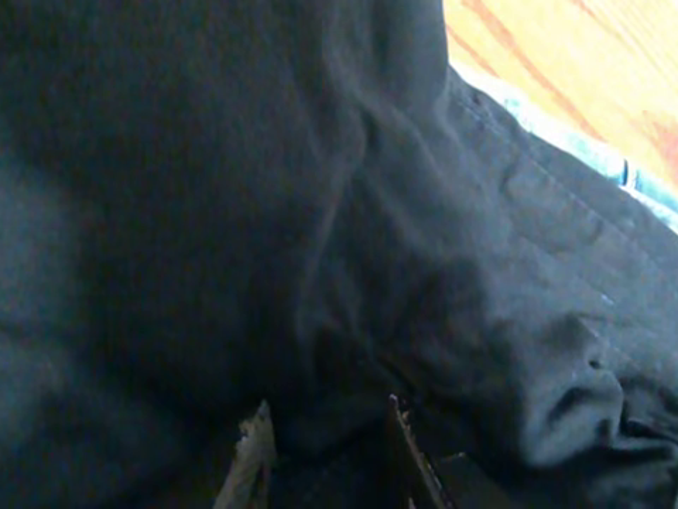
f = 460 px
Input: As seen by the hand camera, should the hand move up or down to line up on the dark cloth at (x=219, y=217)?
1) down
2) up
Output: 2) up
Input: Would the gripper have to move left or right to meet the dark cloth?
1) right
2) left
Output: 2) left
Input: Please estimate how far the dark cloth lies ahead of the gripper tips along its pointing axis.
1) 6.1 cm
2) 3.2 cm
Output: 2) 3.2 cm
